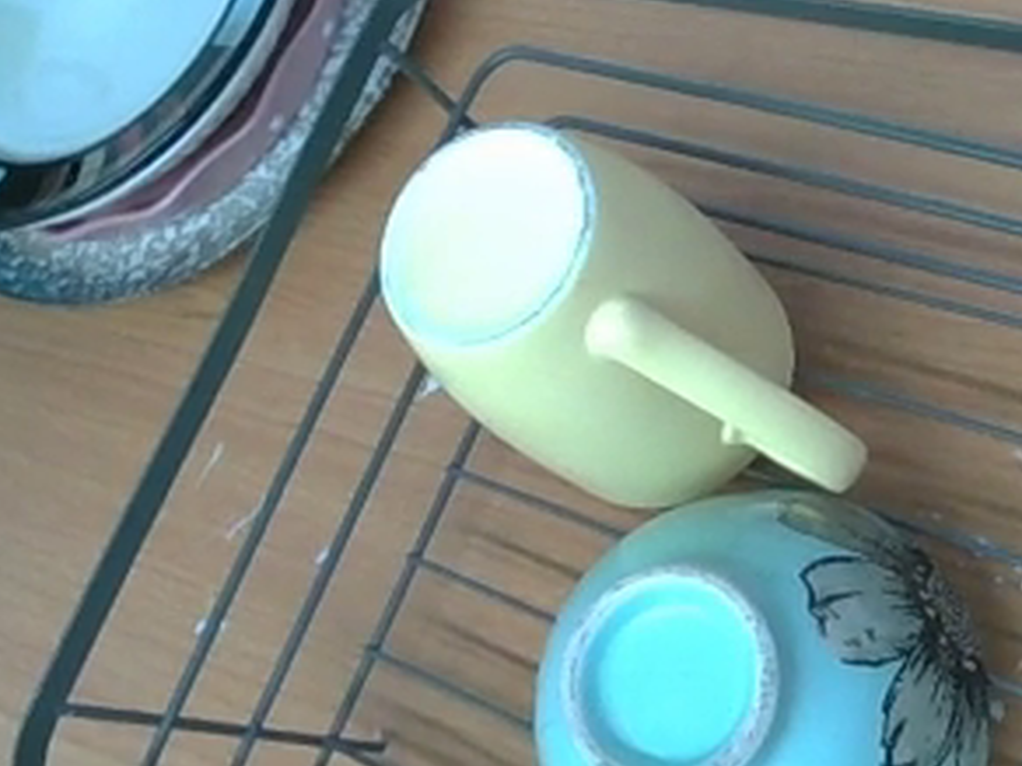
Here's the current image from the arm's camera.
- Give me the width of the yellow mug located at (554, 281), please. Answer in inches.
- I'd put it at 2.9 in.
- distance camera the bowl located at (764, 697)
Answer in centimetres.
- It's roughly 29.6 cm from the lens.
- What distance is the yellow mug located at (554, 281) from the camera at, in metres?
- 0.301 m, roughly.
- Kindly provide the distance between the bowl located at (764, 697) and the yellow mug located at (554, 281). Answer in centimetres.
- Roughly 10.1 cm in a straight line.
